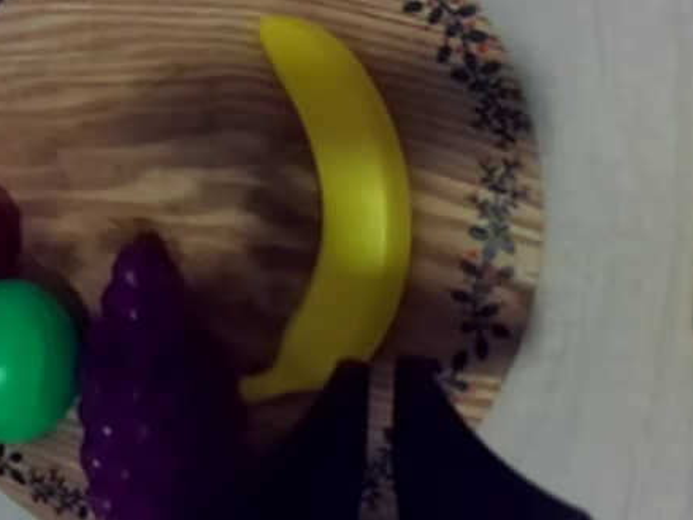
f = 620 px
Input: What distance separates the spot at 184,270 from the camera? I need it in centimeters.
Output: Depth: 24.3 centimeters.
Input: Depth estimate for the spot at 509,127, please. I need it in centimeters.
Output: 22.4 centimeters or so.
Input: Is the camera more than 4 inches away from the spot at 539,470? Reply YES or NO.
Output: YES
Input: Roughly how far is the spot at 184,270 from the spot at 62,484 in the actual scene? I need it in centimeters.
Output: Just about 11.8 centimeters.
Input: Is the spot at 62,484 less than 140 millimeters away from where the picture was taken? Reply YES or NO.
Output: NO
